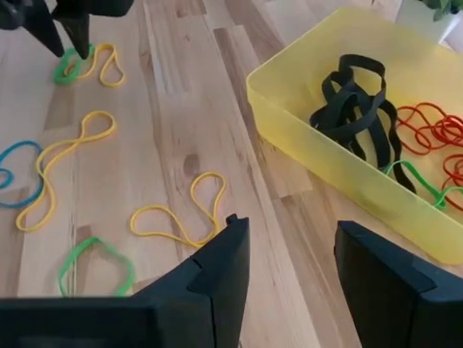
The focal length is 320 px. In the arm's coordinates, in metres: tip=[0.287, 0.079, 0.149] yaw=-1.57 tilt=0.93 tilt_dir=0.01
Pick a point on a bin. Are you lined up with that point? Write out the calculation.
Bin: at (405, 126)
Spot straight below the gripper: (284, 311)
Offset right in the image ≈ 0.143 m
Offset up in the image ≈ 0.192 m
Image right, in the arm's axes = (cos(yaw), sin(yaw)) = (cos(-1.57), sin(-1.57)) = (0.001, -1.000)
Image up, in the arm's axes = (-sin(yaw), cos(yaw)) = (1.000, 0.001)
Move = offset right * image right + offset up * image up = 0.143 * (0.001, -1.000) + 0.192 * (1.000, 0.001) = (0.192, -0.143) m
Goal = tip + move = (0.287, 0.079) + (0.192, -0.143) = (0.479, -0.064) m
Distance to move = sqrt(0.192^2 + (-0.143)^2) = 0.239 m
Lined up (within 0.02 m)? 0.239 >= 0.02, so no
